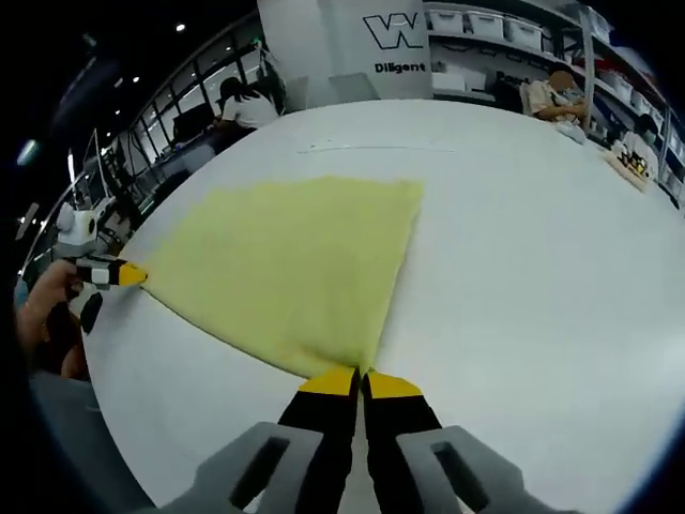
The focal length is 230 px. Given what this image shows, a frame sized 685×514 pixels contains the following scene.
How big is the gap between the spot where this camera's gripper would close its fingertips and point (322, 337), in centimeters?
3.5

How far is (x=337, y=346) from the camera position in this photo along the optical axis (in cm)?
13.1

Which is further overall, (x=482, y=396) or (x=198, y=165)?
(x=198, y=165)

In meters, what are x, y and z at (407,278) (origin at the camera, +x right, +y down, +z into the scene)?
(0.038, 0.008, 0.164)

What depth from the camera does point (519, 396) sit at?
9.2 cm

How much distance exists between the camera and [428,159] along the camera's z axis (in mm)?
291

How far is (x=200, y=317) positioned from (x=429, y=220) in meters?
0.233

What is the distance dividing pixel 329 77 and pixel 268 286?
6.262ft

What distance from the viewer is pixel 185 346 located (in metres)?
0.153

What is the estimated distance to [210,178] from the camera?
0.447m

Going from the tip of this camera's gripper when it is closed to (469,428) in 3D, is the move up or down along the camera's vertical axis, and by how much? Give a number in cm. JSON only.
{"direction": "down", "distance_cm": 3.4}

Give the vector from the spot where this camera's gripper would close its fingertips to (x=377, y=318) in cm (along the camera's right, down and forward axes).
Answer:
(0.3, -2.4, 1.3)

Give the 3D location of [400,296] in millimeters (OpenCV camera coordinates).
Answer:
(32, 19, 156)

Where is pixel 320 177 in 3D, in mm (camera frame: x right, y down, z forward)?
(-47, -124, 288)

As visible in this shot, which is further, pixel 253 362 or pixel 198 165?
pixel 198 165

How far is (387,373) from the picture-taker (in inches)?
4.82

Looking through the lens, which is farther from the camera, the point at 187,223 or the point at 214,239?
the point at 187,223

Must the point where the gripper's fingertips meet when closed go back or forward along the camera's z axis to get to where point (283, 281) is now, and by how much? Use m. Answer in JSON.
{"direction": "forward", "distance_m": 0.046}

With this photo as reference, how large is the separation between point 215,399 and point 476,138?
53.4 centimetres

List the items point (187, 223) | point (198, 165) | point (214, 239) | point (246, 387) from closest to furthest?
point (246, 387) < point (214, 239) < point (187, 223) < point (198, 165)

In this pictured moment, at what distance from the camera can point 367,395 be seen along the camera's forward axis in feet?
0.278

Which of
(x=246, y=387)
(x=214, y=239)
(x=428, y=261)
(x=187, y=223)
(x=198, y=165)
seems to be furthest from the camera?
(x=198, y=165)

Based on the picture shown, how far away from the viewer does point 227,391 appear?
0.409 ft

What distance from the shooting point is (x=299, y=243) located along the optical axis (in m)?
0.198

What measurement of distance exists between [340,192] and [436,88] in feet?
5.967

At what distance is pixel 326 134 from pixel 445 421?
0.543 metres

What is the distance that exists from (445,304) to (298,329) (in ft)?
0.332
